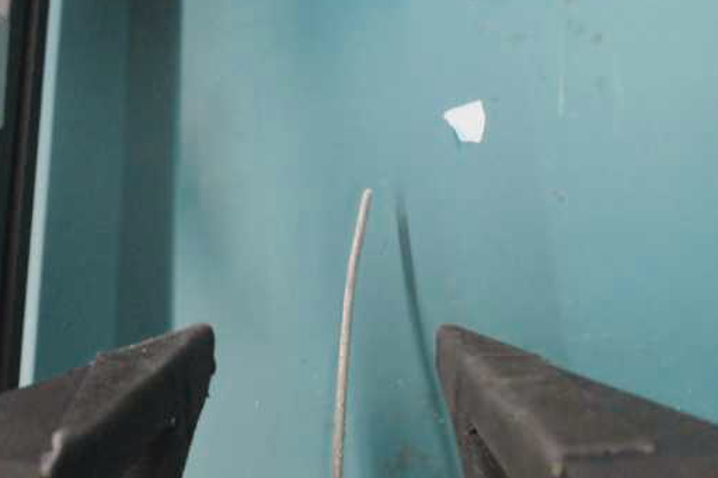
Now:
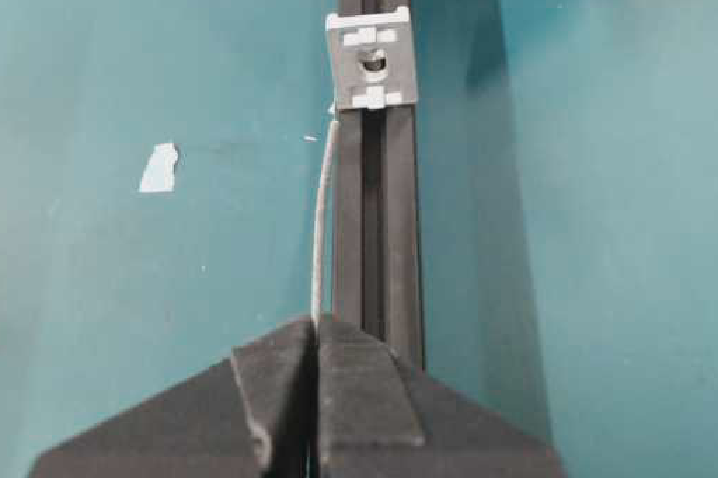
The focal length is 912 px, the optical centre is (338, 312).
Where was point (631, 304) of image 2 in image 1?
[271, 334]
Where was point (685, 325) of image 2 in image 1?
[322, 360]
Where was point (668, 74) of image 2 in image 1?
[351, 38]
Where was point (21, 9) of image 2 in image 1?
out of view
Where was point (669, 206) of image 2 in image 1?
[328, 212]
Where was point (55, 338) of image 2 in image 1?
out of view
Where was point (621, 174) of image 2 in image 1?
[283, 170]
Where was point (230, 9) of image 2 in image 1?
out of view
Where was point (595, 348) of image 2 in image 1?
[226, 387]
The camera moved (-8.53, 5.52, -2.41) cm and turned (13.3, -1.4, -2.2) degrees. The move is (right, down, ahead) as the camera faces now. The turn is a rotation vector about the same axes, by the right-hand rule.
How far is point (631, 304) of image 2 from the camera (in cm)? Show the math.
Match in image 1: (271, 334)
Lens distortion: small
With the camera's turn undone = (271, 334) rotated by (-13.3, 1.4, 2.2) degrees = (287, 548)
Shift in x = 287 - 631 = -344 px
Pixels from centre = 287 - 338 = -51 px
Depth = (focal length * move right - pixels from centre * move ahead) / shift = (912 * (-8.53) - (-51) * (-2.41)) / (-344) = (-7779.36 - 122.91) / (-344) = -7902.27 / (-344) = 23.0 cm
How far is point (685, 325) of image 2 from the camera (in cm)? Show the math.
Match in image 1: (322, 360)
Lens distortion: small
With the camera's turn undone = (322, 360) rotated by (-13.3, 1.4, 2.2) degrees = (338, 579)
Shift in x = 338 - 685 = -347 px
Pixels from centre = 338 - 338 = 0 px
Depth = (focal length * move right - pixels from centre * move ahead) / shift = (912 * (-8.53) - 0 * (-2.41)) / (-347) = (-7779.36 - 0) / (-347) = -7779.36 / (-347) = 22.4 cm
